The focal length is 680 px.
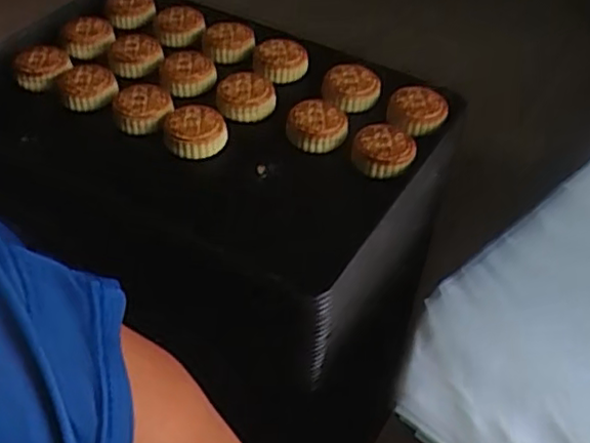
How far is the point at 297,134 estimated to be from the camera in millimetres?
836

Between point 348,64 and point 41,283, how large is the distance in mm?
737

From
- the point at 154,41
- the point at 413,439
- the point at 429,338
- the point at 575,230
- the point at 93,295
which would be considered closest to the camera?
the point at 93,295

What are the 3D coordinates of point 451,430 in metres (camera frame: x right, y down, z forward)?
(0.147, 0.196, 0.643)

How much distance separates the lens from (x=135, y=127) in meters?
0.848

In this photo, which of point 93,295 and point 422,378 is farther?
point 422,378

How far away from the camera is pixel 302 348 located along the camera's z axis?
69.9 cm

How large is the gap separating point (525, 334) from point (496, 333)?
3.1cm

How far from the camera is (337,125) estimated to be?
829 millimetres

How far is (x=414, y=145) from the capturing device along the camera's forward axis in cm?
81.4

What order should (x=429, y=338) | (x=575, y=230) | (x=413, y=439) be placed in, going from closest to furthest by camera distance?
(x=413, y=439), (x=429, y=338), (x=575, y=230)

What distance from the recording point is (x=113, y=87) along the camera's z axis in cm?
90.1

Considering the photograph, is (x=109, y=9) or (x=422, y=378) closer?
(x=422, y=378)

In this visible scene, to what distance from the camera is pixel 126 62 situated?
3.123 ft

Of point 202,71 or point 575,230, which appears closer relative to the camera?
point 575,230

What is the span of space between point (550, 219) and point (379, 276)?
0.214 m

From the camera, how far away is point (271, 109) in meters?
0.891

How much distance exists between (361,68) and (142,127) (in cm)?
29.9

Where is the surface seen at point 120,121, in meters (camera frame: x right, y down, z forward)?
(-0.218, -0.125, 0.850)

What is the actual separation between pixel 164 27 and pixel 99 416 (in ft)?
2.765

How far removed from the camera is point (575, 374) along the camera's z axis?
68.3 cm

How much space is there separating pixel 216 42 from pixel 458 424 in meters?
0.612

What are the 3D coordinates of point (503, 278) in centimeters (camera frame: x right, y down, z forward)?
(23.4, 6.4, 76.8)
